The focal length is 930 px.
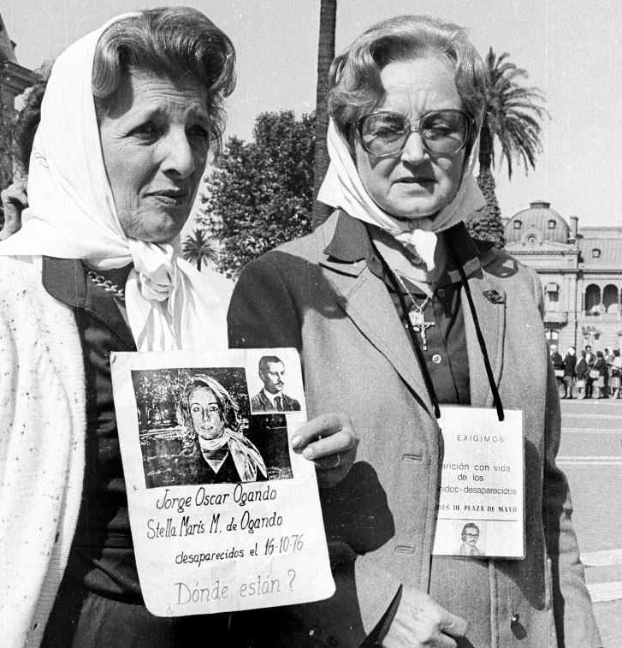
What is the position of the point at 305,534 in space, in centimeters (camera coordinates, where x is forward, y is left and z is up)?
(181, 1, -41)

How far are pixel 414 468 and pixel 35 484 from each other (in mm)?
825

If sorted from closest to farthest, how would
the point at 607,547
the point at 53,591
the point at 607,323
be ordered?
the point at 53,591 → the point at 607,547 → the point at 607,323

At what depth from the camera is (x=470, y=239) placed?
94.7 inches

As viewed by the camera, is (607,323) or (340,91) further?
(607,323)

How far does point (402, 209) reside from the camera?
2.25m

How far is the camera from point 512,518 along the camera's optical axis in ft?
6.98

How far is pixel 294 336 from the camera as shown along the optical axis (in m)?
2.09

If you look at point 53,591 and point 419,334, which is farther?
point 419,334

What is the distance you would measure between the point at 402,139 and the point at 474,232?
87.3 ft

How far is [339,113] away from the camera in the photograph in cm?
232

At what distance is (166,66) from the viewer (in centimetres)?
189

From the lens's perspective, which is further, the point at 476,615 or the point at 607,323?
the point at 607,323

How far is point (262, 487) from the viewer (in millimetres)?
1784

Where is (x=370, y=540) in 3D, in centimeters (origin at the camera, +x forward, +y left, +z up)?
(201, -13, -47)

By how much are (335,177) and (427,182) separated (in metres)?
0.24

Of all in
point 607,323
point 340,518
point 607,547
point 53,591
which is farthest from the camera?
point 607,323

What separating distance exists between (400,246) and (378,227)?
7 centimetres

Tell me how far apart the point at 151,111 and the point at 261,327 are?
52 centimetres

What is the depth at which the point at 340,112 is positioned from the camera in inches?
91.0

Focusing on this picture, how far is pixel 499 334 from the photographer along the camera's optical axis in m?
2.27

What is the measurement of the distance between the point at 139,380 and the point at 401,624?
0.77 metres

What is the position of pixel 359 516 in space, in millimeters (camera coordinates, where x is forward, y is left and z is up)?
(2018, -106, -420)
